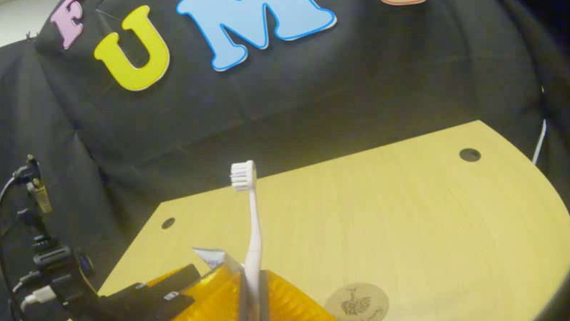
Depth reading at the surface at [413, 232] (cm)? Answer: The camera is 31.6 cm from the surface at [413, 232].
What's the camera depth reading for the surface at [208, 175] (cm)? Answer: It's about 77.9 cm away.
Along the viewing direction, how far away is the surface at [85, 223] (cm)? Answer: 65.2 cm.
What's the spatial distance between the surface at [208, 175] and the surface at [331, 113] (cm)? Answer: About 48.0 cm, straight-line.
